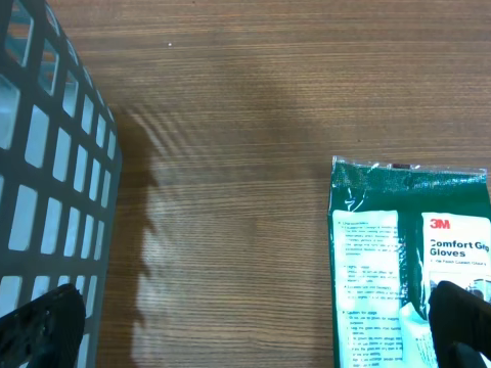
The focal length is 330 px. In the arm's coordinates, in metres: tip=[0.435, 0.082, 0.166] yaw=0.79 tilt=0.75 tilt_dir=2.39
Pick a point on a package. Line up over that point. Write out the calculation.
Package: at (410, 215)
Where the gripper would land: (260, 290)
Gap right in the picture ≈ 0.120 m
Gap up in the picture ≈ 0.060 m
Picture right, in the arm's axes = (cos(yaw), sin(yaw)) = (cos(0.79), sin(0.79)) = (0.704, 0.710)
Picture up, in the arm's axes = (-sin(yaw), cos(yaw)) = (-0.710, 0.704)
Move = gap right · picture right + gap up · picture up = 0.120 · (0.704, 0.710) + 0.060 · (-0.710, 0.704) = (0.042, 0.127) m
New position = tip + move = (0.435, 0.082) + (0.042, 0.127) = (0.477, 0.209) m
Distance to move = √(0.042² + 0.127²) = 0.134 m
Already lined up (within 0.02 m)? 0.134 ≥ 0.02, so no
